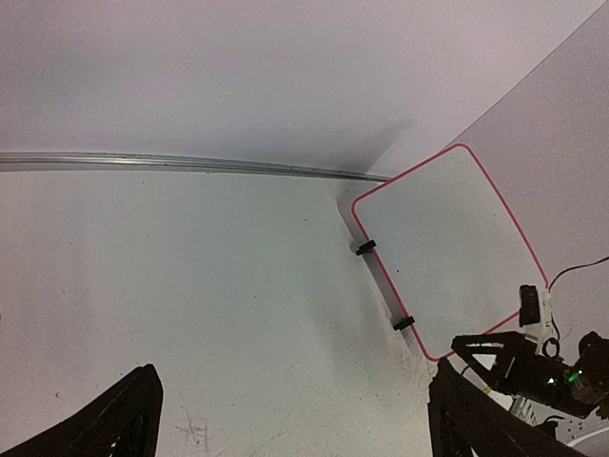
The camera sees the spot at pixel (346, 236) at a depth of 61.6 cm.
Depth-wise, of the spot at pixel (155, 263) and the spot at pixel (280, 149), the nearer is the spot at pixel (155, 263).
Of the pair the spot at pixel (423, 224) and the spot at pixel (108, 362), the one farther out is the spot at pixel (423, 224).
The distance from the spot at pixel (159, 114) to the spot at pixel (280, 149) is 24.7 cm.
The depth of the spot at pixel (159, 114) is 41.9 cm.
